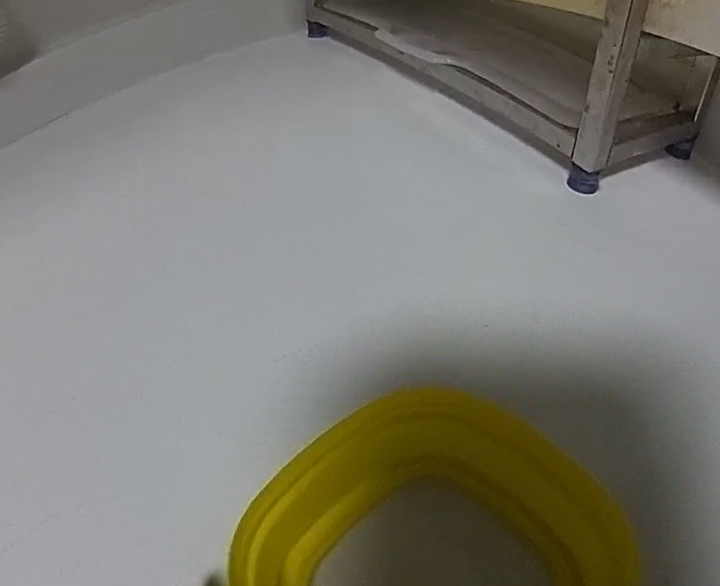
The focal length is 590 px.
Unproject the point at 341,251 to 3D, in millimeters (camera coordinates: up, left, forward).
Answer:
(14, 6, 188)

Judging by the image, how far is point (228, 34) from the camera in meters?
0.32

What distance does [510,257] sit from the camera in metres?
0.18

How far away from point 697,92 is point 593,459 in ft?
0.61

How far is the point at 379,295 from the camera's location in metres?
0.17

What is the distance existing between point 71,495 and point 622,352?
15.5 cm

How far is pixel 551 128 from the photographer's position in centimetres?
21.3

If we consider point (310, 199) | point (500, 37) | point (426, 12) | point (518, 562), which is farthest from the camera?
point (426, 12)

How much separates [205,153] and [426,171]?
0.09 metres

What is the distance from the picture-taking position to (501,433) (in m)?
0.12

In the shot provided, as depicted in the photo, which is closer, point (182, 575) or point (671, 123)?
point (182, 575)

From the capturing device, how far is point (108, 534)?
0.12 meters

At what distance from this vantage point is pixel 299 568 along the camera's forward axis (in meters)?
0.11

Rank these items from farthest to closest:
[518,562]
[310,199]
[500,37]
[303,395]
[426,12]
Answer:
[426,12] → [500,37] → [310,199] → [303,395] → [518,562]

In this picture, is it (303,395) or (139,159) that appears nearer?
(303,395)

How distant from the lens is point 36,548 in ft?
0.39

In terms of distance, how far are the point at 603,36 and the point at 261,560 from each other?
0.18 metres

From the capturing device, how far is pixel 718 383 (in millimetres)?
146

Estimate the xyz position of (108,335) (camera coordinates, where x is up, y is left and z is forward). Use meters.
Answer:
(-0.010, 0.077, 0.168)

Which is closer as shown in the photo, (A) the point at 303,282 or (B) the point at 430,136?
(A) the point at 303,282

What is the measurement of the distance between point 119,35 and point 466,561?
0.31 m

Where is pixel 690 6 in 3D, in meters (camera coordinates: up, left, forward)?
(0.099, -0.097, 0.149)

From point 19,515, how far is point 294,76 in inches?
9.53
